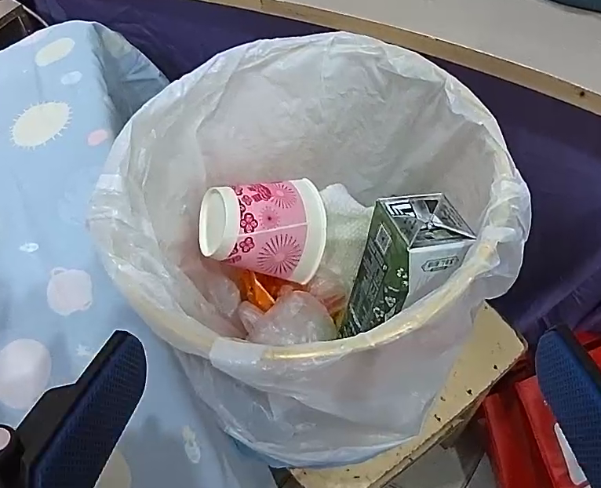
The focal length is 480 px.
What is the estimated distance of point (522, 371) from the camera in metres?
0.68

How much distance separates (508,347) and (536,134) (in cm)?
21.5

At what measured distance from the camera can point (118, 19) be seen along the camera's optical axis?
0.70 metres

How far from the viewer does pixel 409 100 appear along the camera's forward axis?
1.116ft

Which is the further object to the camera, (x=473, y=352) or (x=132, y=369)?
(x=473, y=352)

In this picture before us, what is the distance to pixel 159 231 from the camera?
313mm

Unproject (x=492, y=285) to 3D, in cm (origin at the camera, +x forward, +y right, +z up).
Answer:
(24.2, 10.0, -2.3)

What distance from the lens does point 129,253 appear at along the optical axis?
25.8 cm

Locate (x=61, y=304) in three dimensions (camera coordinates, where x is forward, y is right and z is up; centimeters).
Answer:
(28.5, -15.3, -4.1)

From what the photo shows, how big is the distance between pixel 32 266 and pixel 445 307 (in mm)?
268

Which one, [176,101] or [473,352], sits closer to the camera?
[176,101]

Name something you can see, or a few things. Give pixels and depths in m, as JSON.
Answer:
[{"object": "pink flowered paper cup", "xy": [265, 229], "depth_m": 0.341}, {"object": "red bag", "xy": [551, 467], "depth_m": 0.579}, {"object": "white plastic bag", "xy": [340, 114], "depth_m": 0.385}, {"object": "green drink carton", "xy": [402, 259], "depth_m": 0.248}, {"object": "low wooden stool", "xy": [418, 451], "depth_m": 0.442}, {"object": "bin", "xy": [308, 239], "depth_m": 0.362}]

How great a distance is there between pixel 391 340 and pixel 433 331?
0.098 feet

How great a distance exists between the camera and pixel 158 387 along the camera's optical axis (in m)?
0.25

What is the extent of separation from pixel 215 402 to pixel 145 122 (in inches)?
6.88

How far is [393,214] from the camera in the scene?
260 mm

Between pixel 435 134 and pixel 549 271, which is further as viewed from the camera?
pixel 549 271

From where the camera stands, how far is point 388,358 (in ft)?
0.74
